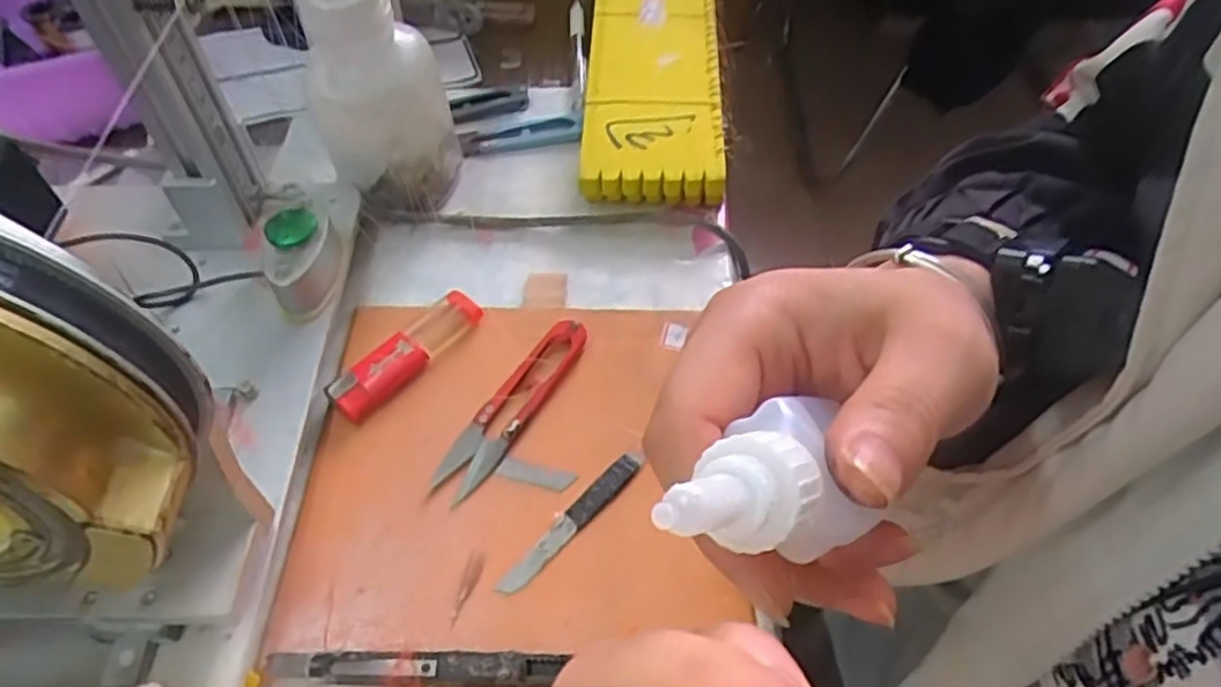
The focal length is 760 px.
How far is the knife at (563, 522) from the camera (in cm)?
31.8
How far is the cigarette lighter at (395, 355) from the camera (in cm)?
36.3
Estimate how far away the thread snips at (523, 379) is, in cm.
34.6
